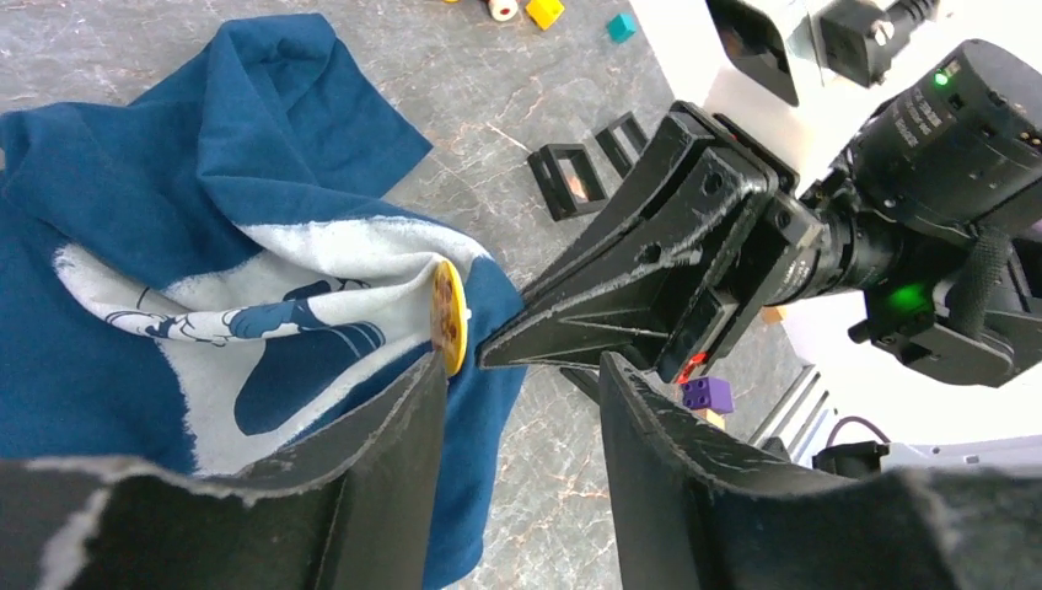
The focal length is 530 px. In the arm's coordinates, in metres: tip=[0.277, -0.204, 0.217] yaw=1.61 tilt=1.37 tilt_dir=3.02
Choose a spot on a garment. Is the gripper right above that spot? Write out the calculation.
Garment: pixel (215, 267)
Going straight down, the gripper lands at: (300, 453)
Offset right in the image ≈ -0.066 m
Offset up in the image ≈ 0.086 m
Image right, in the arm's axes = (cos(yaw), sin(yaw)) = (cos(1.61), sin(1.61)) = (-0.039, 0.999)
Image up, in the arm's axes = (-sin(yaw), cos(yaw)) = (-0.999, -0.039)
Move = offset right * image right + offset up * image up = -0.066 * (-0.039, 0.999) + 0.086 * (-0.999, -0.039) = (-0.083, -0.069) m
Target = tip + move = (0.277, -0.204) + (-0.083, -0.069) = (0.194, -0.273) m
Distance to move = sqrt((-0.083)^2 + (-0.069)^2) = 0.108 m
Lined up (within 0.02 m)? 0.108 >= 0.02, so no
